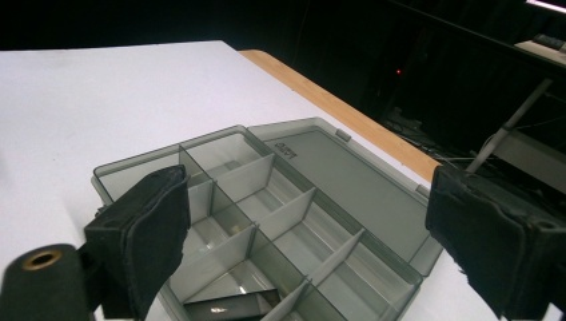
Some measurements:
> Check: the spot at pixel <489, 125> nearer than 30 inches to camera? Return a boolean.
False
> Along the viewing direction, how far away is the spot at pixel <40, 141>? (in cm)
26 centimeters
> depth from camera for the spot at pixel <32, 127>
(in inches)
11 inches
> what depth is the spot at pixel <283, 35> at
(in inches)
56 inches
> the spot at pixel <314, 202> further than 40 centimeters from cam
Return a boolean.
False
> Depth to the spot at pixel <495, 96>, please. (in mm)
1576 millimeters
